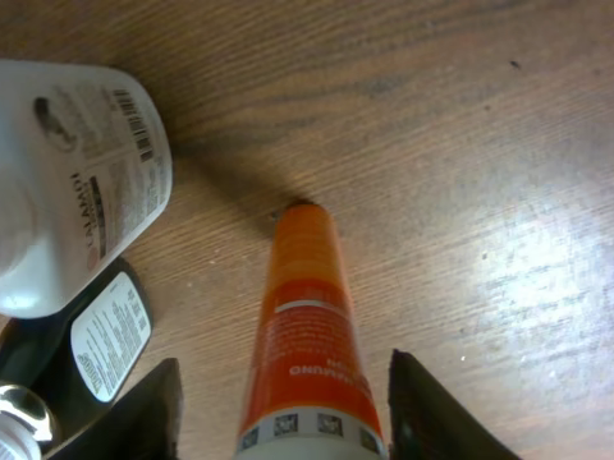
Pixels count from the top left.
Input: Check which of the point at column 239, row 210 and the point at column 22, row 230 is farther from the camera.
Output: The point at column 239, row 210
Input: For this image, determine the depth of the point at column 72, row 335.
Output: 13.8cm
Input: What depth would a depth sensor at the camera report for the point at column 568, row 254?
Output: 19.3cm
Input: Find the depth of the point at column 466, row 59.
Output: 16.4cm
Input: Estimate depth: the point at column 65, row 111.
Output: 10.0cm
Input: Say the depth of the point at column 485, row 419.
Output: 22.5cm
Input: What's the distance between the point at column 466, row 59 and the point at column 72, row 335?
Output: 17.8cm
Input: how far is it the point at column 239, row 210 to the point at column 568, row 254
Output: 14.6cm
